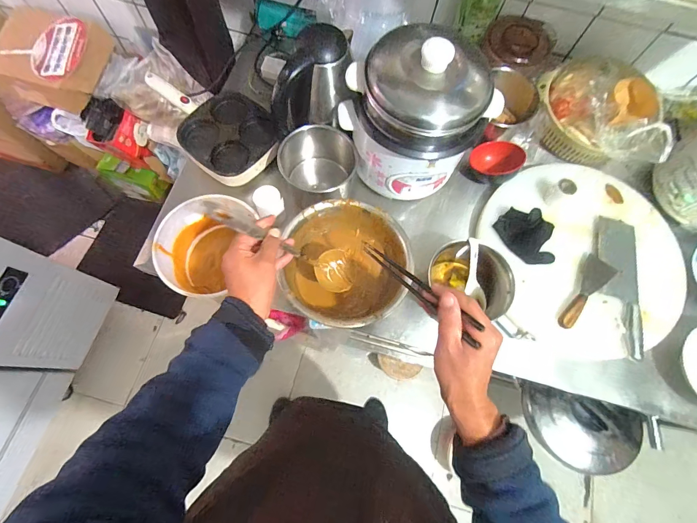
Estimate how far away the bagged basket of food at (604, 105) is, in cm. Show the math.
Edge pixels: (536, 133), (672, 133)
Physical span ≈ 29.5 cm
Span in the image = 672 - 536 = 136 px
Focal length ≈ 340 px
Distance from the camera = focal length × physical span / span in the image = 340 × 29.5 / 136 = 73.8 cm
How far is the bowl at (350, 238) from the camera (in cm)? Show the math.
Edge pixels: (283, 268), (413, 268)
Physical span ≈ 24.0 cm
Span in the image = 413 - 283 = 130 px
Distance from the camera = focal length × physical span / span in the image = 340 × 24.0 / 130 = 62.8 cm
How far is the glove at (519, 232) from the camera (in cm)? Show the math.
Edge pixels: (492, 227), (554, 227)
Physical span ≈ 12.5 cm
Span in the image = 554 - 492 = 62 px
Distance from the camera = focal length × physical span / span in the image = 340 × 12.5 / 62 = 68.5 cm
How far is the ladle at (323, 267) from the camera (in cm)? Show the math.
Edge pixels: (205, 205), (345, 292)
Physical span ≈ 24.4 cm
Span in the image = √((345 - 205)² + (292 - 205)²) = 165 px
Distance from the camera = focal length × physical span / span in the image = 340 × 24.4 / 165 = 50.3 cm
